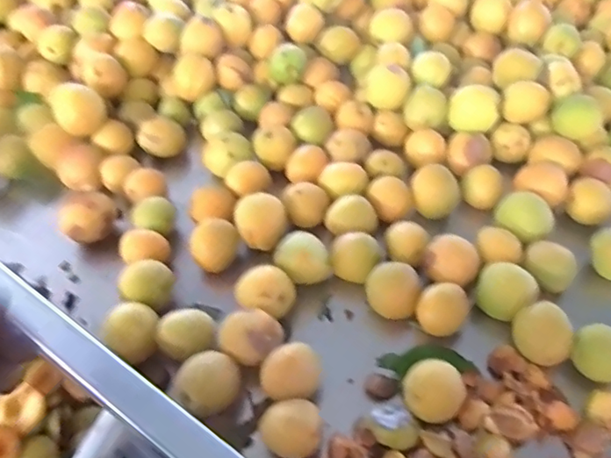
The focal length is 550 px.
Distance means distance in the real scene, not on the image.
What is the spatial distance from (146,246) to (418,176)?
0.247 m

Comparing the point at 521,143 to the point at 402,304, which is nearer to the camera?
the point at 402,304

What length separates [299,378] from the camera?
0.383 m

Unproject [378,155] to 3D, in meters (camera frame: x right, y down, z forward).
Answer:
(0.070, -0.070, 0.523)

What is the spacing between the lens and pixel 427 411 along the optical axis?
14.55 inches

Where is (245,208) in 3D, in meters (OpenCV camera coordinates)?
(-0.052, -0.018, 0.480)

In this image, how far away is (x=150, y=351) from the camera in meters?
0.409

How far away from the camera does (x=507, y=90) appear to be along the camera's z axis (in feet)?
1.733

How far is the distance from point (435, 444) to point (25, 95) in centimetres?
55.3

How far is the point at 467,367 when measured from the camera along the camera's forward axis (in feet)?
1.329

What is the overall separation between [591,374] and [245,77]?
1.461 ft

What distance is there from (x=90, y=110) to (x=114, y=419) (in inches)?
12.10

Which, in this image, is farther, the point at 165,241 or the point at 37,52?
the point at 37,52

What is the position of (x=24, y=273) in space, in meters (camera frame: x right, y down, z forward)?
(-0.250, 0.039, 0.502)

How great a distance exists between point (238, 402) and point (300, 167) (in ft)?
0.743

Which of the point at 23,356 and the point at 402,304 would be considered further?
the point at 402,304

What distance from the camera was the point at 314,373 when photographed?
39.1 cm

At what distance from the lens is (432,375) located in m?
0.376

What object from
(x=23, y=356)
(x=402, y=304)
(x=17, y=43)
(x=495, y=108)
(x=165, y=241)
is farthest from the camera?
(x=17, y=43)

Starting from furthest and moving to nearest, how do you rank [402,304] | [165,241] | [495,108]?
[495,108]
[165,241]
[402,304]

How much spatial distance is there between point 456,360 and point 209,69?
15.73 inches

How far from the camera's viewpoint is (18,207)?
59.4cm

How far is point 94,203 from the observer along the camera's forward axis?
0.494m
